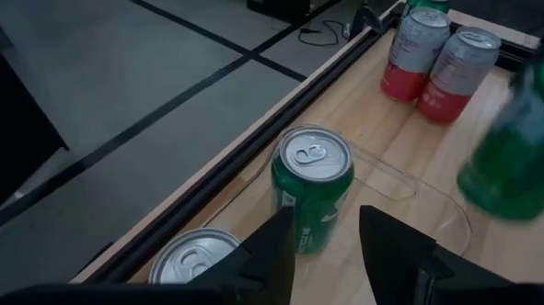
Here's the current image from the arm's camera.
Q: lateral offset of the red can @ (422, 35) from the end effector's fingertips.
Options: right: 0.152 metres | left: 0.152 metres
right: 0.152 metres
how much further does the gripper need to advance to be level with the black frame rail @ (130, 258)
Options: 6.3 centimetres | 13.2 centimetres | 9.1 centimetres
13.2 centimetres
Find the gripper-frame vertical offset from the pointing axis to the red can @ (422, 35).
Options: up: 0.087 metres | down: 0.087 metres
up: 0.087 metres
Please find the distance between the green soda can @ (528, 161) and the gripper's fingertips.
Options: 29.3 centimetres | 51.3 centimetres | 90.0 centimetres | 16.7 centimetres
16.7 centimetres
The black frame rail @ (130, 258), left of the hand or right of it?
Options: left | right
left
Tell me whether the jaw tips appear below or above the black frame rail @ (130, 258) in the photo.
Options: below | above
above
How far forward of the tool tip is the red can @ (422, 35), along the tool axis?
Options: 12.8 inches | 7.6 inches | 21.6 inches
12.8 inches
